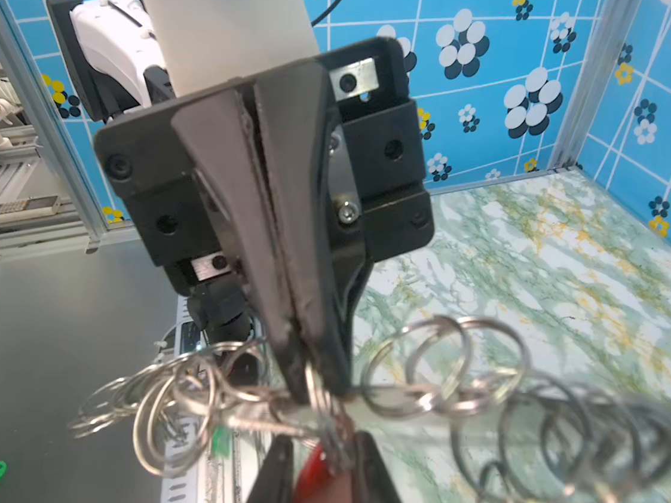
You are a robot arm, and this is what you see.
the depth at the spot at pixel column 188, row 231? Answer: ~13.8cm
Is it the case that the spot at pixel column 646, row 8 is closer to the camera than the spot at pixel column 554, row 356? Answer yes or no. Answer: no
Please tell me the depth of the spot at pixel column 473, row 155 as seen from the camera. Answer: ~89.5cm
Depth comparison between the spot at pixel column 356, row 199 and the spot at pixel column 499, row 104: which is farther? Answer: the spot at pixel column 499, row 104
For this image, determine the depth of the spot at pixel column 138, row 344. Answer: ~59.8cm
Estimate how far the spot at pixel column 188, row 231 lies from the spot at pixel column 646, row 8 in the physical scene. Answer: ~93.6cm
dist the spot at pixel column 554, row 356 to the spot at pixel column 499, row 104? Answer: ~49.2cm
